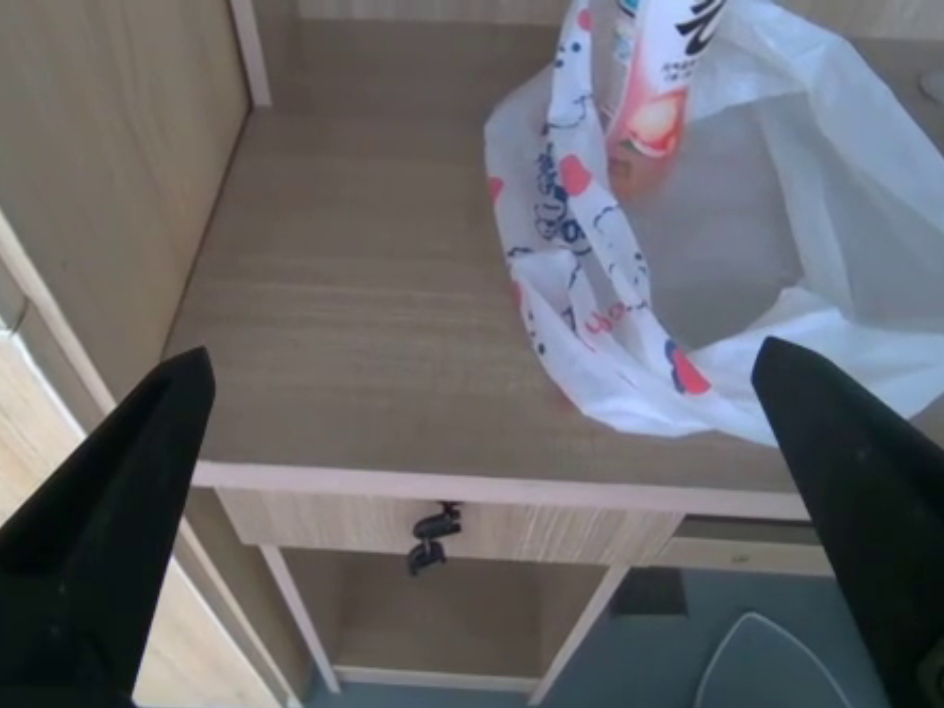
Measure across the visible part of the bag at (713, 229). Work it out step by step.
Physical size ≈ 26.1 cm
Endpoints: (537, 352), (895, 103)
Apparent size = √((895 − 537)² + (352 − 103)²) = 436 px
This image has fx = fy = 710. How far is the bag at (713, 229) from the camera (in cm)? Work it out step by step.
Depth = focal length × physical size / apparent size = 710 × 26.1 / 436 = 42.5 cm
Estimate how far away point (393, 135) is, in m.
0.523
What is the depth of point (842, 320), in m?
0.344
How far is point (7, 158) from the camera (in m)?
0.257
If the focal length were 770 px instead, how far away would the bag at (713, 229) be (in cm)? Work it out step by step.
Depth = focal length × physical size / apparent size = 770 × 26.1 / 436 = 46.1 cm
